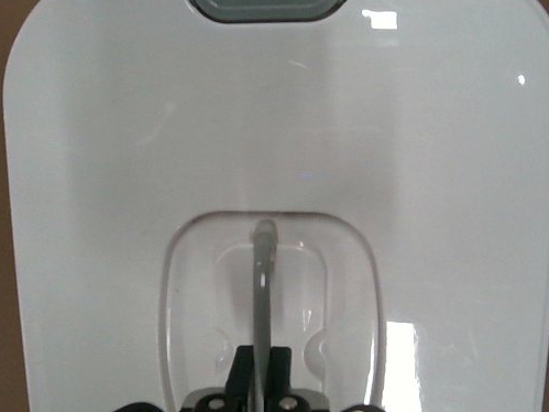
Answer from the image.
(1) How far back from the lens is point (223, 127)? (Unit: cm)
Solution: 16.8 cm
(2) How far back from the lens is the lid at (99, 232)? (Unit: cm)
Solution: 18.1 cm
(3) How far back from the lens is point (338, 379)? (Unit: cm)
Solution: 17.5 cm
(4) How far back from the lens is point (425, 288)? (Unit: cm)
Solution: 16.5 cm
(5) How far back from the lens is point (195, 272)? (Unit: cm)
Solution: 17.8 cm
